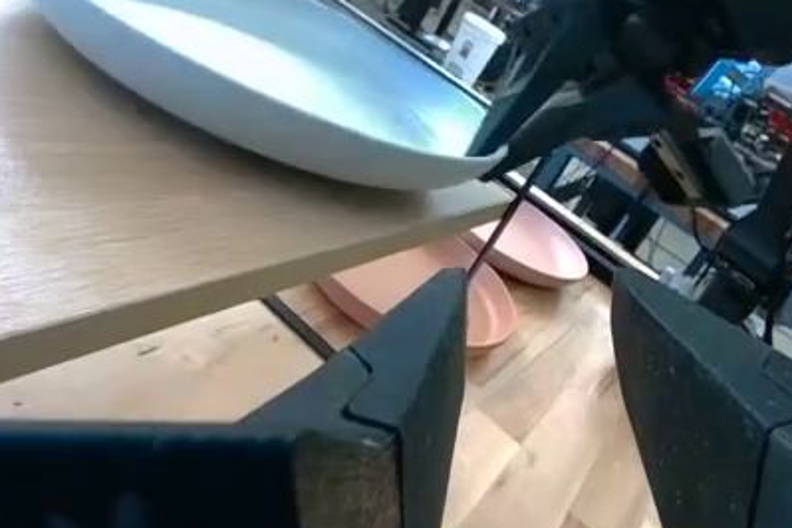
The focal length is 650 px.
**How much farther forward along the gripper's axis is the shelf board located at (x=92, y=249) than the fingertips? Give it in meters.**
0.025 m

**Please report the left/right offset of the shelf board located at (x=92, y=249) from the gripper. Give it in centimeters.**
left 9.4 cm

